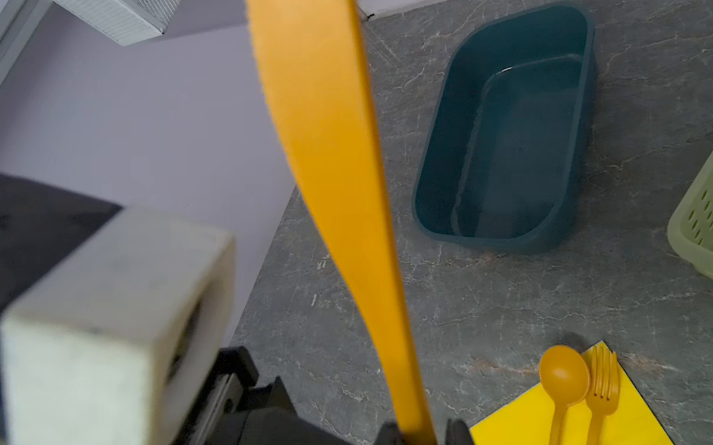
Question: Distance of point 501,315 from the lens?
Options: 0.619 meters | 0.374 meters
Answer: 0.374 meters

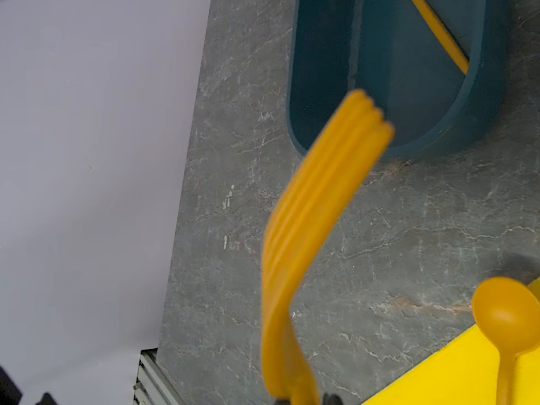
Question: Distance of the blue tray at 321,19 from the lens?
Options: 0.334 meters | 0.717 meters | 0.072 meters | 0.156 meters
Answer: 0.334 meters

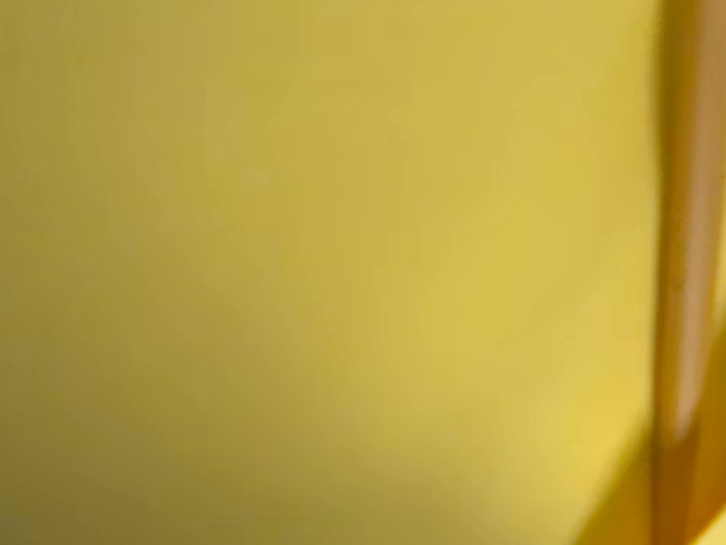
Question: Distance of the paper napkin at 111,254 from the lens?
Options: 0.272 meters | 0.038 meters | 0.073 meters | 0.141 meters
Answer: 0.073 meters

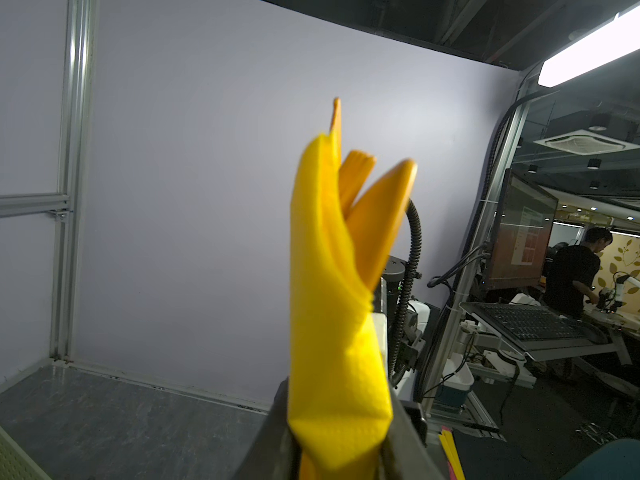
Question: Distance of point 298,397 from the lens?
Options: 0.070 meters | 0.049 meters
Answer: 0.070 meters

